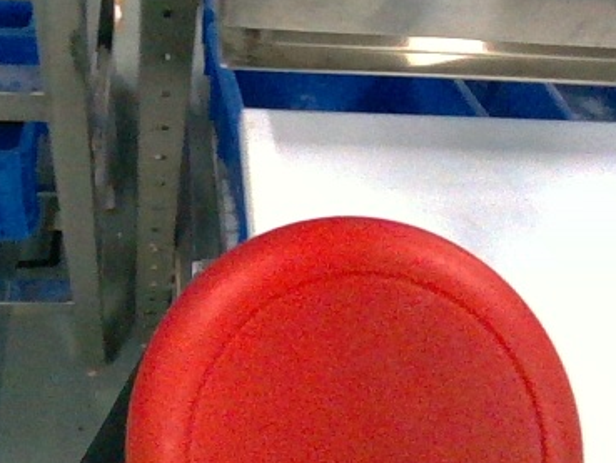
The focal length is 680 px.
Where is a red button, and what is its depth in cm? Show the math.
Pixel: (354, 407)
Opposite edges: (132, 396), (571, 396)
Size in pixels = 571 - 132 = 439 px
Physical size ≈ 4.2 cm
Distance from the camera = focal length * physical size / size in pixels = 680 * 4.2 / 439 = 6.5 cm
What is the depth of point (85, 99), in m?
0.625
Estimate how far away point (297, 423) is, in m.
0.063
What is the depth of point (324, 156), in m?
0.509
